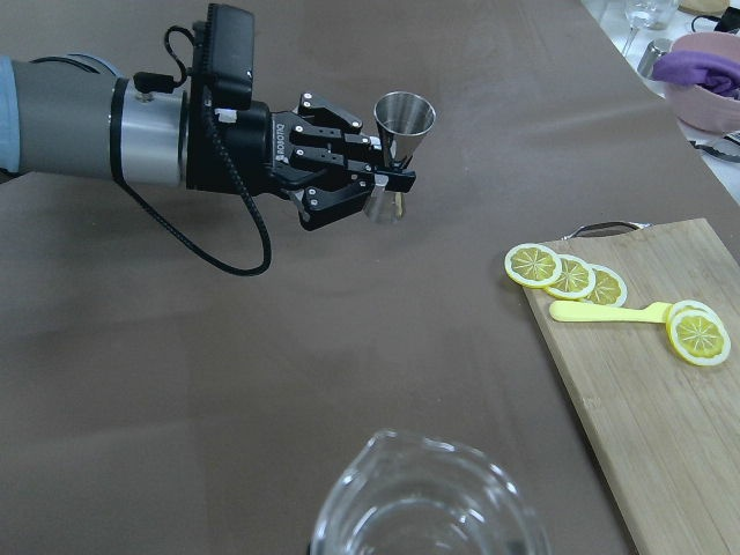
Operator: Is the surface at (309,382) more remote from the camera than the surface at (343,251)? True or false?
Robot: false
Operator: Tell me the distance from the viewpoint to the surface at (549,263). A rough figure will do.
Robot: about 22 in
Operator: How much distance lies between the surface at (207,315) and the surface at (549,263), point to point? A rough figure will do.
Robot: about 14 in
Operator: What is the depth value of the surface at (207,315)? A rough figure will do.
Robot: about 22 in
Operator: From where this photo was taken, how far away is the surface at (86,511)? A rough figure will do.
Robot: about 17 in
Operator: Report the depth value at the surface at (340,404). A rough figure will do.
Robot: about 20 in
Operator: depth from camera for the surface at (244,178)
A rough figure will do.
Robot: about 17 in
